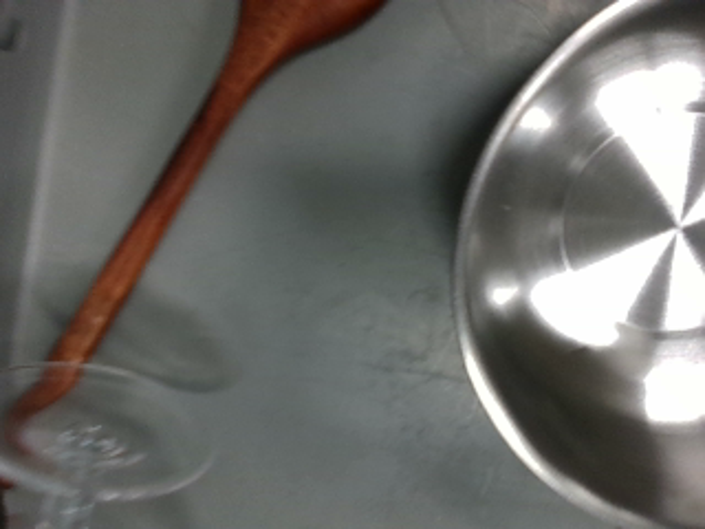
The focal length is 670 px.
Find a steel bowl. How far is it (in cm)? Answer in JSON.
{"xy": [606, 254], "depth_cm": 18.8}
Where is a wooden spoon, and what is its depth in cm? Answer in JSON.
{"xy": [188, 177], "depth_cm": 19.4}
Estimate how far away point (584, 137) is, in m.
0.182
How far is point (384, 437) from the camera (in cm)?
20.8
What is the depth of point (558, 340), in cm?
19.4
